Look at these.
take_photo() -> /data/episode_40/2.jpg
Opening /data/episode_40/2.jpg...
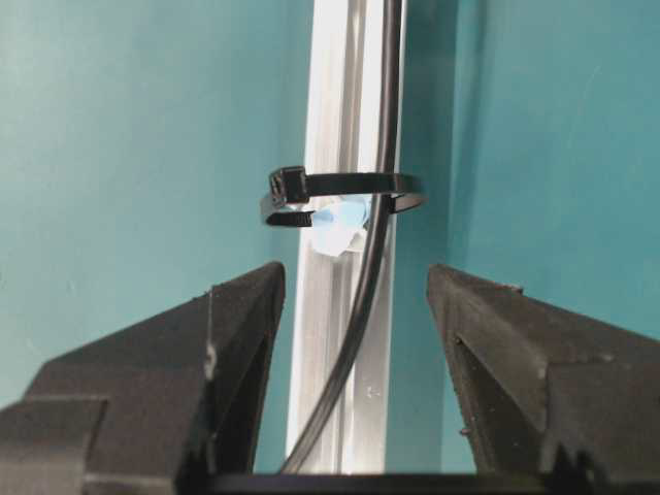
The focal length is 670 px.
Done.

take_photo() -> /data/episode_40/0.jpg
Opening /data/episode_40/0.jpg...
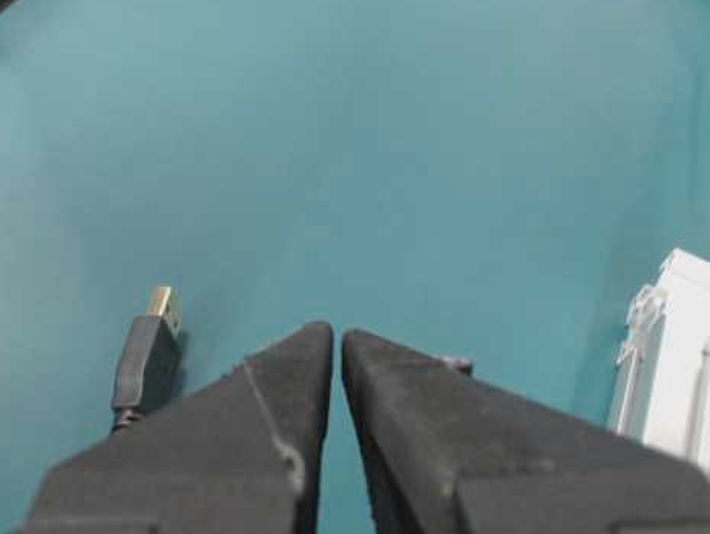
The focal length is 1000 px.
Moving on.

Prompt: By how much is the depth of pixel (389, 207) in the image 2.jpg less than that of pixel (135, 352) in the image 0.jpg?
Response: 0.056 m

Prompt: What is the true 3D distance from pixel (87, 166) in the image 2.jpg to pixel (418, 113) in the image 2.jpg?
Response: 0.118 m

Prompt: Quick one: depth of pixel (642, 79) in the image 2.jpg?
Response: 0.239 m

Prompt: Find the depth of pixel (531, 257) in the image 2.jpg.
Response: 0.232 m

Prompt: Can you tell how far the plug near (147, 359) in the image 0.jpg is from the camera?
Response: 0.246 m

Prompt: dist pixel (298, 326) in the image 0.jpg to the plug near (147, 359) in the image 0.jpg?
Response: 0.052 m

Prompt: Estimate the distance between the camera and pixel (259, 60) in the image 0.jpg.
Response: 0.363 m

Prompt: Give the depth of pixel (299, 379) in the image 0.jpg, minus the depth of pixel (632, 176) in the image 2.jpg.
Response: -0.116 m

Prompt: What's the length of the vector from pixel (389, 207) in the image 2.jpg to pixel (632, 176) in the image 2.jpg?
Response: 0.100 m

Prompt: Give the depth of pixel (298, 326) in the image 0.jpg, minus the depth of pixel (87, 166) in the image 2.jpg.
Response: 0.050 m

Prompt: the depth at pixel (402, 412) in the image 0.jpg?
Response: 0.111 m

